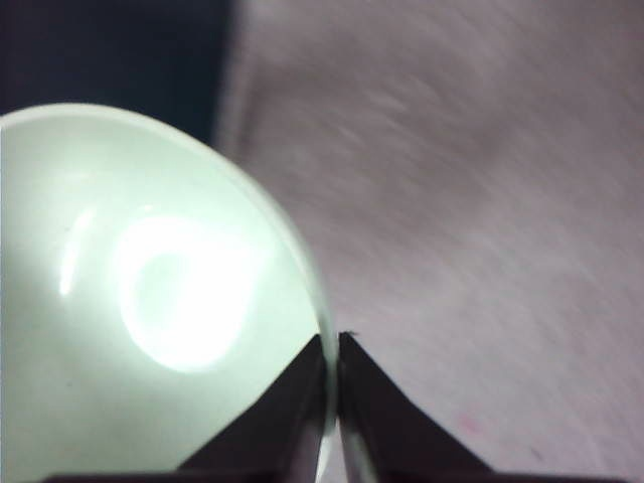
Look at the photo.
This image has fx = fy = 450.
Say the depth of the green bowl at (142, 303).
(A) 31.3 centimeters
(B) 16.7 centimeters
(B)
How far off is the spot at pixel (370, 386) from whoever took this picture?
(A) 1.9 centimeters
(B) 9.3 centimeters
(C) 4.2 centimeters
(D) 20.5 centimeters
(B)
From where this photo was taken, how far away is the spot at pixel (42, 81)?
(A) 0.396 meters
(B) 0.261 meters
(B)
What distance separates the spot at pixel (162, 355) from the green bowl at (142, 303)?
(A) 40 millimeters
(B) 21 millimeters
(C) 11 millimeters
(B)
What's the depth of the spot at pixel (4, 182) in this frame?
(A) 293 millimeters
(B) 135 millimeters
(B)
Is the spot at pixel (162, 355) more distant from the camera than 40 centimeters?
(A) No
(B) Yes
(A)
